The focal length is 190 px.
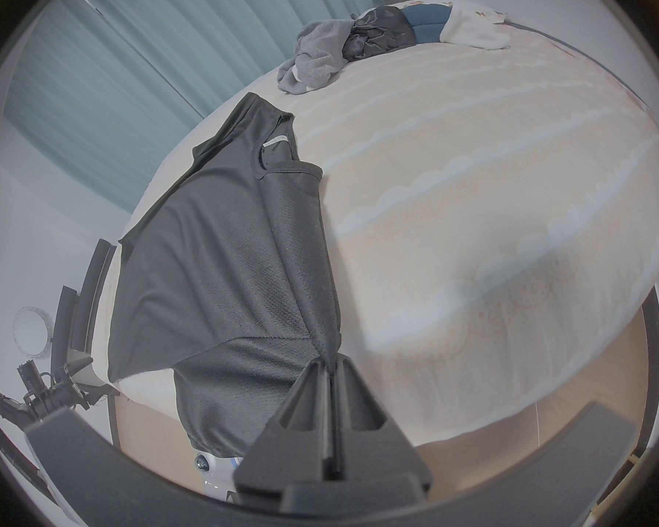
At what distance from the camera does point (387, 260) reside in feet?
0.370

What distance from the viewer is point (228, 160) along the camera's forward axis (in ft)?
0.762

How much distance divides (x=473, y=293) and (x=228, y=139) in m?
0.385

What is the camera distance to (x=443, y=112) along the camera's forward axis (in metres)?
0.140

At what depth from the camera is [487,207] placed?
96mm

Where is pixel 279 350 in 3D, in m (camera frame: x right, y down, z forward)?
(-0.031, 0.054, 0.110)

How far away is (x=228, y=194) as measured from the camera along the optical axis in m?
0.193

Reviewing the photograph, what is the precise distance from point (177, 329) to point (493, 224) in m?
0.267

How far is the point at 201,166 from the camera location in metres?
0.281

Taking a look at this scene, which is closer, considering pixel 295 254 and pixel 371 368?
pixel 371 368

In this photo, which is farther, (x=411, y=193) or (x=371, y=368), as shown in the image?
(x=411, y=193)

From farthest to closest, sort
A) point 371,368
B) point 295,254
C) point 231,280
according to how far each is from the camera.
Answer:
1. point 231,280
2. point 295,254
3. point 371,368

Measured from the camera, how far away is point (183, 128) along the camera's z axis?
108.9 cm

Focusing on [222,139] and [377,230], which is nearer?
[377,230]

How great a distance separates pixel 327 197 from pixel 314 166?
0.092 feet

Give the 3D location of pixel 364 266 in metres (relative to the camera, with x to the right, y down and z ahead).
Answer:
(0.022, 0.002, 0.118)

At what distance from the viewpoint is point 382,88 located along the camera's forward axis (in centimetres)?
19.7

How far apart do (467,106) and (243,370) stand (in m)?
0.308

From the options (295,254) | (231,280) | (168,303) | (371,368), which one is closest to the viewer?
(371,368)

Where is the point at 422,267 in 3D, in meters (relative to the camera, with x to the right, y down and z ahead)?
(0.053, 0.002, 0.102)

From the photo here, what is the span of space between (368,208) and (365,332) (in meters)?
0.084

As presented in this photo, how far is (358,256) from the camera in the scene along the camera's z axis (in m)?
0.122

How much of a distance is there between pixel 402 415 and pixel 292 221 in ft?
0.433
